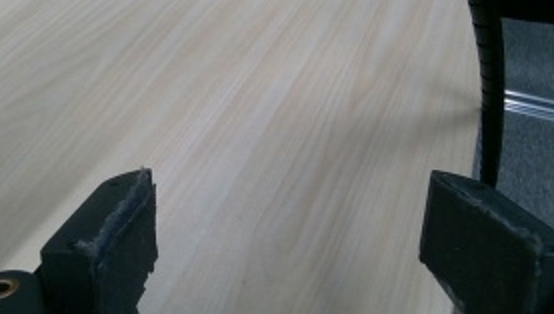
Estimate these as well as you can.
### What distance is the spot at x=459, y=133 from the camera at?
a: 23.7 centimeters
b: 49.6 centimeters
a

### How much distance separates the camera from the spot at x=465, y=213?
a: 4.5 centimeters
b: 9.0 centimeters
b

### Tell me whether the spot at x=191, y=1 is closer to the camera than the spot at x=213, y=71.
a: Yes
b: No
b

